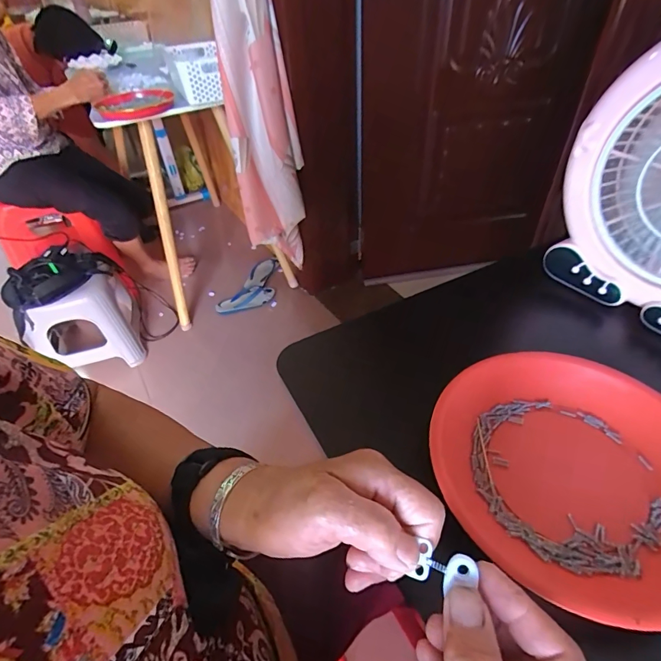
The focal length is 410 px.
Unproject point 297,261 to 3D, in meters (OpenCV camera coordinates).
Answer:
(-0.123, -0.258, 1.538)

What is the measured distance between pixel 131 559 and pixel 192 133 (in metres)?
2.082

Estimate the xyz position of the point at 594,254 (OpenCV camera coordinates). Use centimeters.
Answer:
(27.7, -8.0, 43.0)

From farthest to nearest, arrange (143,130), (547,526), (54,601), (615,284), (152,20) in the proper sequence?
(152,20)
(143,130)
(615,284)
(547,526)
(54,601)

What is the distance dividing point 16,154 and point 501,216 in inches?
65.66

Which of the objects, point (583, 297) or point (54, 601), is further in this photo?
point (583, 297)

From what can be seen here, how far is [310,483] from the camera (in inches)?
8.14

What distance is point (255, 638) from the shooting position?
276 millimetres

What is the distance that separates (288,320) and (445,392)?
51.27 inches

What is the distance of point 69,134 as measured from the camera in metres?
1.775

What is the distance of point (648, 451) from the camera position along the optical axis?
311mm

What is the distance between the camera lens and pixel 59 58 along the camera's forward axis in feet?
5.145

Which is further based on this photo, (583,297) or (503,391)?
(583,297)

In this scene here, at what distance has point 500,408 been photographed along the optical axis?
0.344 meters

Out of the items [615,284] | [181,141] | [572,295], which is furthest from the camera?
[181,141]

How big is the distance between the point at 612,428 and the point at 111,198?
1492 mm

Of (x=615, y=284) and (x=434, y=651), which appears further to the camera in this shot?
(x=615, y=284)

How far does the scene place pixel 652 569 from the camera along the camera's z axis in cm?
25.2

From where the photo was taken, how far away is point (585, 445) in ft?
1.049

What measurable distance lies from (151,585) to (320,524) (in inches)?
3.53

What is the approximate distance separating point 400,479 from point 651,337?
34.7 cm

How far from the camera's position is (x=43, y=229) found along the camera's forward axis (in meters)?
1.666

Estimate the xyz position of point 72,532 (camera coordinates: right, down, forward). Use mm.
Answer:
(-117, 92, 186)
